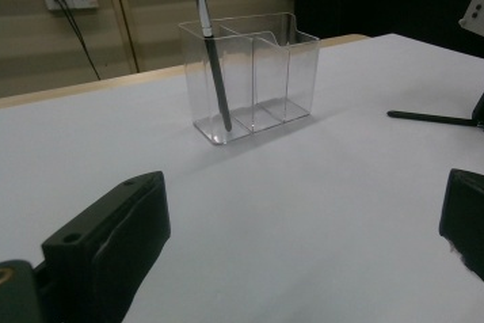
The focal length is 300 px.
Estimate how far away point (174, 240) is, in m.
0.20
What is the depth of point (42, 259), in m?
0.18
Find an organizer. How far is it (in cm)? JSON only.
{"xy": [267, 53], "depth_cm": 26.5}
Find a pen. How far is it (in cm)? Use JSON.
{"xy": [204, 27], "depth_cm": 22.2}
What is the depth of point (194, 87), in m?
0.28
